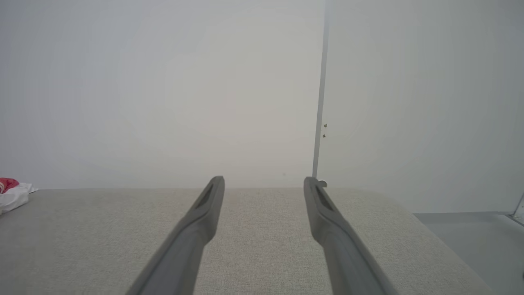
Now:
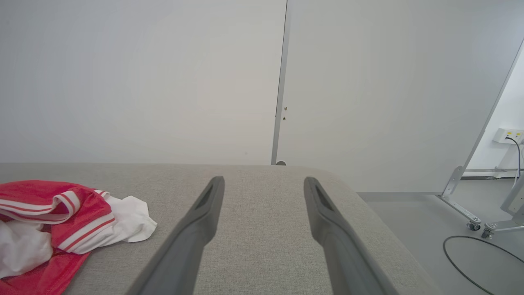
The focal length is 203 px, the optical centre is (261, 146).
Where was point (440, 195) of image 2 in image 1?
[511, 215]
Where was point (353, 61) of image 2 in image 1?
[398, 70]
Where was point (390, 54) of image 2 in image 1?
[440, 59]
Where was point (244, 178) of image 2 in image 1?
[288, 205]
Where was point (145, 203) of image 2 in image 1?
hidden
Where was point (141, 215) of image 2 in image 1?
hidden
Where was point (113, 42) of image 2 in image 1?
[157, 74]
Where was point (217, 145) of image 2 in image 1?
[255, 167]
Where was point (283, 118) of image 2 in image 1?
[323, 135]
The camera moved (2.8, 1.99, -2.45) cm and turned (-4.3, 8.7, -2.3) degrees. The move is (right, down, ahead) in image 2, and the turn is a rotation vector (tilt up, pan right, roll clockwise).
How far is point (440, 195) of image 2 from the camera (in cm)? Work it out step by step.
In image 1: (511, 215)
Lens distortion: too large to triangulate
Depth ≈ 105.2 cm
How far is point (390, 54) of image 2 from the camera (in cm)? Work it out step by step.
In image 1: (440, 59)
Lens distortion: too large to triangulate
Depth ≈ 72.3 cm
